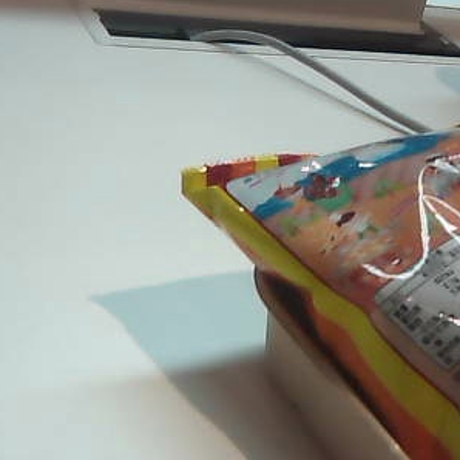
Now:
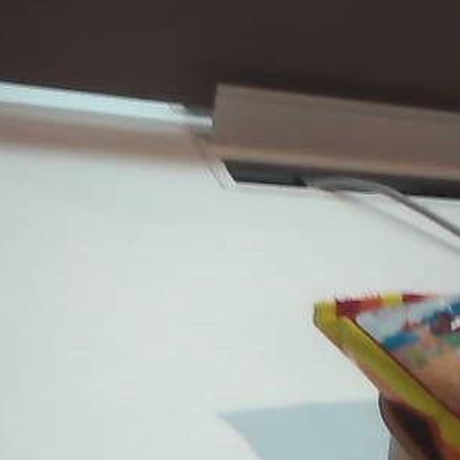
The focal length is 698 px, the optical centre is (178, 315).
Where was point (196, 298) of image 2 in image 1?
[67, 171]
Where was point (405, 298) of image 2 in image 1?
[280, 161]
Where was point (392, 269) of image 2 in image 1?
[279, 128]
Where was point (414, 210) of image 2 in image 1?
[302, 63]
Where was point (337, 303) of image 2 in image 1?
[207, 169]
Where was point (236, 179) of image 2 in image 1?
[111, 33]
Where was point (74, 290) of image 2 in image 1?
out of view
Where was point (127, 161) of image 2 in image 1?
out of view
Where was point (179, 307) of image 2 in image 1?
[47, 182]
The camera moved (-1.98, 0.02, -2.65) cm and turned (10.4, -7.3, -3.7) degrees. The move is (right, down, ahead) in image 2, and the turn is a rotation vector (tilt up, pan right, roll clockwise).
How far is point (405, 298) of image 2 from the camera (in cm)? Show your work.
Same point in image 1: (280, 161)
Lens distortion: small
Corrected for the turn = (280, 161) rotated by (-10.4, 7.3, 3.7) degrees = (376, 298)
Disparity in x = 376 − 405 = -29 px
Pixels from centre = 376 − 178 = 198 px
Depth = (focal length × move right − pixels from centre × move ahead) / disparity = (698 × (-1.98) − 198 × (-2.65)) / (-29) = (-1382.04 − (-524.7)) / (-29) = -857.34 / (-29) = 29.6 cm
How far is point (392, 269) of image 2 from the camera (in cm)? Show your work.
Same point in image 1: (279, 128)
Lens distortion: small
Corrected for the turn = (279, 128) rotated by (-10.4, 7.3, 3.7) degrees = (375, 265)
Disparity in x = 375 − 392 = -17 px
Pixels from centre = 375 − 178 = 197 px
Depth = (focal length × move right − pixels from centre × move ahead) / disparity = (698 × (-1.98) − 197 × (-2.65)) / (-17) = (-1382.04 − (-522.05)) / (-17) = -859.99 / (-17) = 50.6 cm
